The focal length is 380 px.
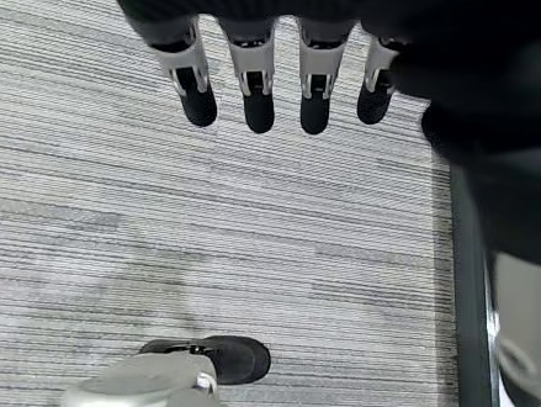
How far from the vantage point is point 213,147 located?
69.7cm

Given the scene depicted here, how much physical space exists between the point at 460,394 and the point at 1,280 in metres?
0.74

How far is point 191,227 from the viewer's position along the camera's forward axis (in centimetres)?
65.4

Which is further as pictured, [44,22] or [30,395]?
[44,22]

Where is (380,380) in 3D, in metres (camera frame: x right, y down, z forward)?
(0.191, 0.308, 0.645)

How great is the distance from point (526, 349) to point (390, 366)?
0.67m

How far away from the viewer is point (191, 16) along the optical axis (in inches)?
3.97

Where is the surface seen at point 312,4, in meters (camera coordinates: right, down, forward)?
(0.009, -0.042, 0.082)

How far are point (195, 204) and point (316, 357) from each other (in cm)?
32.8

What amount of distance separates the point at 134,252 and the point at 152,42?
54.8 cm

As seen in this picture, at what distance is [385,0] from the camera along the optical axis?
0.06 meters

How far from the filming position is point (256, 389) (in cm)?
60.8

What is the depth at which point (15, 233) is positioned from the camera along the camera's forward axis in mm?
602

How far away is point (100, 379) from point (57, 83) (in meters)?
0.54

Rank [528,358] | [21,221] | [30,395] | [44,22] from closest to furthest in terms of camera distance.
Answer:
1. [528,358]
2. [30,395]
3. [21,221]
4. [44,22]

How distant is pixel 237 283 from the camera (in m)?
0.65

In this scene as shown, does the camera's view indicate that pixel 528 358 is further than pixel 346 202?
No

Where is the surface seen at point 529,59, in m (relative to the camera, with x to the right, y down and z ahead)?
(0.029, -0.016, 0.041)

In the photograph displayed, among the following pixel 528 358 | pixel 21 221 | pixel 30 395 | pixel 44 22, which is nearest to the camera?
pixel 528 358

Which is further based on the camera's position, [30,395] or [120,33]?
[120,33]

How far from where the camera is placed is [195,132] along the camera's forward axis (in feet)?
2.29

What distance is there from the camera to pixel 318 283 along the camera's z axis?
26.39 inches

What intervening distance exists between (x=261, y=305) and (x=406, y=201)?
0.35m
